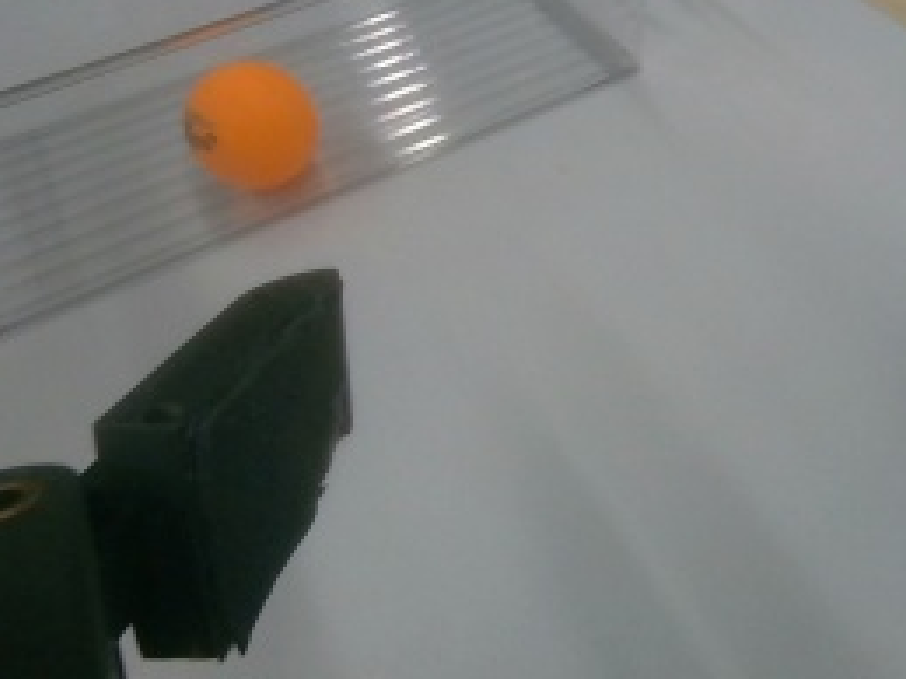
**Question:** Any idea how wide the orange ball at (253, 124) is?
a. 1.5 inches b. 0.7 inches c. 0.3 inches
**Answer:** a

